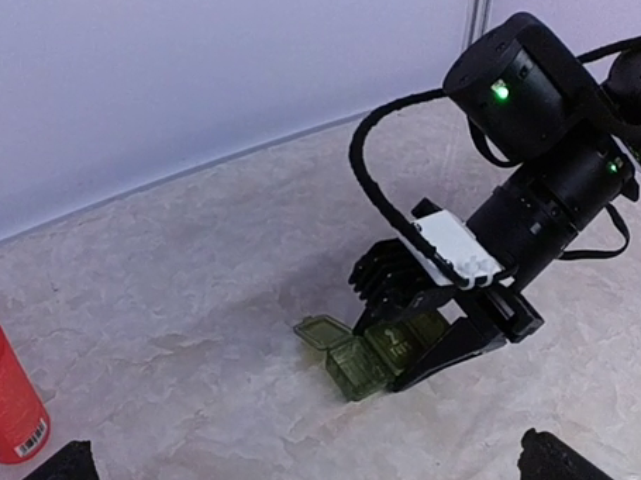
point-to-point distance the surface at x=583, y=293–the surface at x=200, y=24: 47.1 centimetres
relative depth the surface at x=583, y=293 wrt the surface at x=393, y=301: 19.3 centimetres
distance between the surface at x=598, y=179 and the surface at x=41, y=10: 46.0 centimetres
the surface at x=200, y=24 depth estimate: 48.8 centimetres
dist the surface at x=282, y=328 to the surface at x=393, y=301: 16.1 centimetres
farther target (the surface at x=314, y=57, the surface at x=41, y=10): The surface at x=314, y=57
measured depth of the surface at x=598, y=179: 25.9 centimetres
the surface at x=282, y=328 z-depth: 36.8 centimetres
